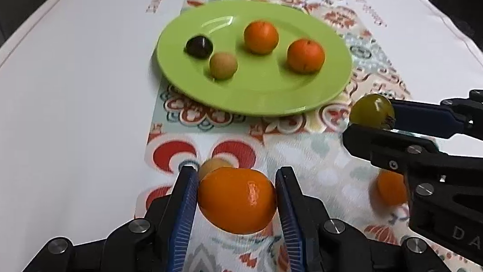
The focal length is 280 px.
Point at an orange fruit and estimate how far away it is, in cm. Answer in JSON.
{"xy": [235, 199], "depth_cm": 10.8}
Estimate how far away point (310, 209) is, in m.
0.091
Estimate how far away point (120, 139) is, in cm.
22.8
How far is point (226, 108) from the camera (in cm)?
23.2
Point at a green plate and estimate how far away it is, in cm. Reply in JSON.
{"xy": [263, 88], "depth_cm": 27.4}
